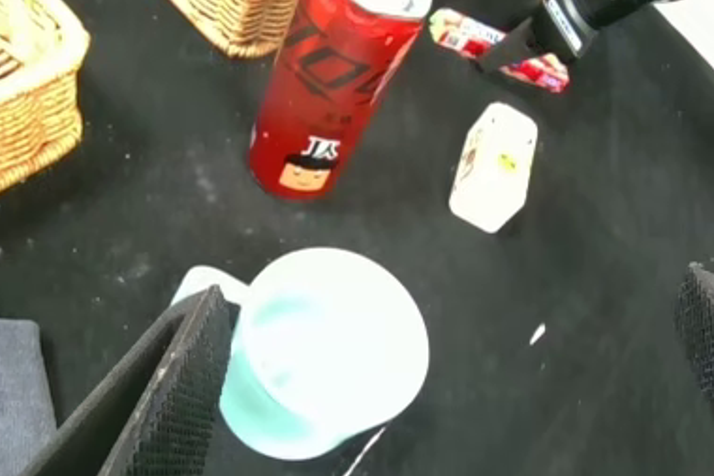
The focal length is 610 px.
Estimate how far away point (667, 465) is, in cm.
42.8
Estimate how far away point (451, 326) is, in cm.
39.3
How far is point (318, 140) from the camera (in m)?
0.327
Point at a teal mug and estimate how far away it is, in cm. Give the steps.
Location: (322, 349)
Opposite edges: (275, 261), (355, 436)
Size in pixels = sqrt((355 - 275)**2 + (436 - 261)**2) = 192 px
Actual size ~ 7.7 cm
Depth = focal length * actual size / size in pixels = 610 * 7.7 / 192 = 24.5 cm
